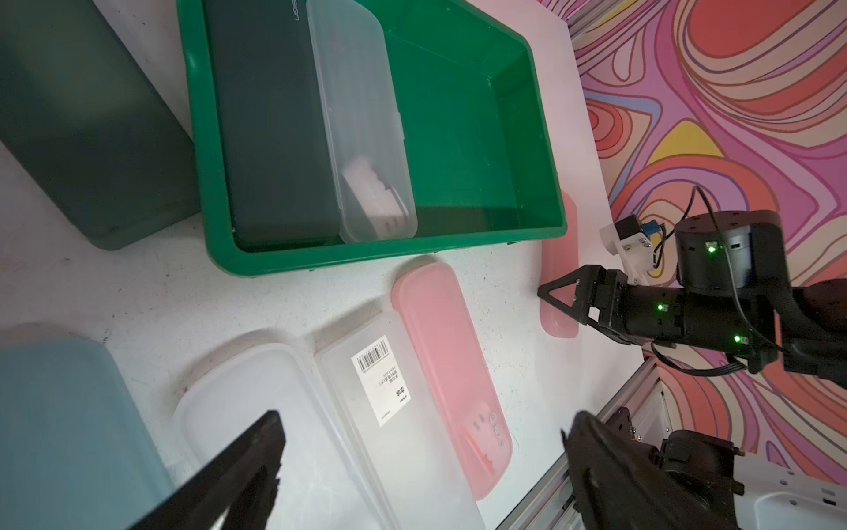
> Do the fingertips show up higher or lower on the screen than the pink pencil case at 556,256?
lower
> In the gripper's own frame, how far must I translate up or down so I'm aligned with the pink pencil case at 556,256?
4.6 in down
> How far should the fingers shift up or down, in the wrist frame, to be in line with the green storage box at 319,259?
0.3 in up
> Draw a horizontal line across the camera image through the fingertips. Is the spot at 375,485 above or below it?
below
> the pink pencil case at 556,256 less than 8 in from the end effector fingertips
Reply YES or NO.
NO
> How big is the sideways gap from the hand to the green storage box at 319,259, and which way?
2.5 in left
